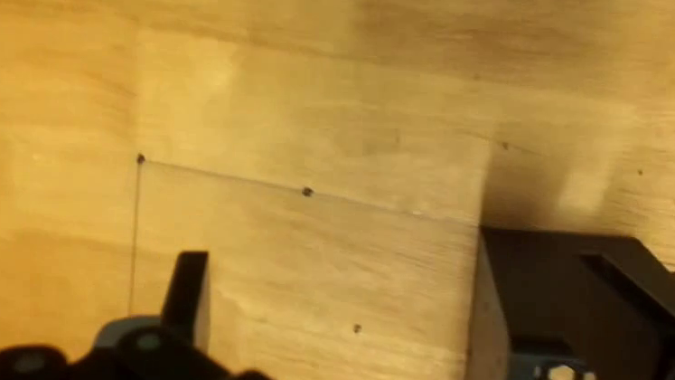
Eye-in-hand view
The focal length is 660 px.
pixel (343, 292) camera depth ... 39.2 cm
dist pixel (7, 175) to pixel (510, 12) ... 31.2 cm
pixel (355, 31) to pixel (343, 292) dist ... 15.0 cm
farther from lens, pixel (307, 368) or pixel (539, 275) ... Pixel (307, 368)
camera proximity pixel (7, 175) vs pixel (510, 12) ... Pixel (510, 12)
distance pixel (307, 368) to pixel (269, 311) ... 4.2 cm
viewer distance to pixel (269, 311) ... 40.2 cm
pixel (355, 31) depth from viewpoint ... 35.3 cm
